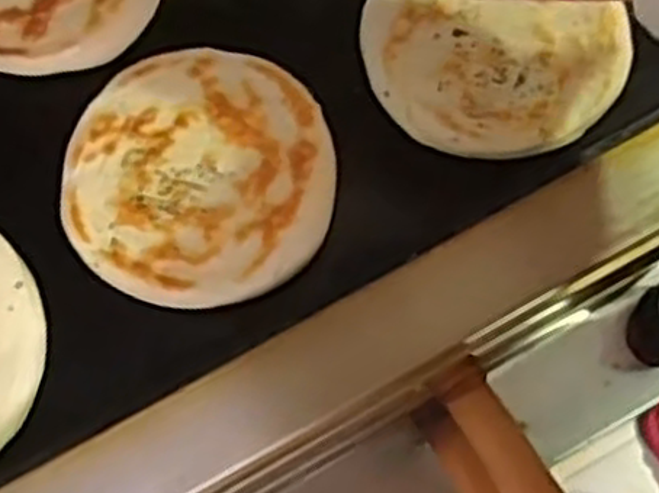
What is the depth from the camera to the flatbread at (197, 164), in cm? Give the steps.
Opposite edges: (61, 179), (337, 179)
Actual size across the view ≈ 13.2 cm
Size in the image = 337 − 61 = 276 px
Focal length ≈ 1010 px
Depth = focal length × actual size ÷ size in the image = 1010 × 13.2 ÷ 276 = 48.3 cm
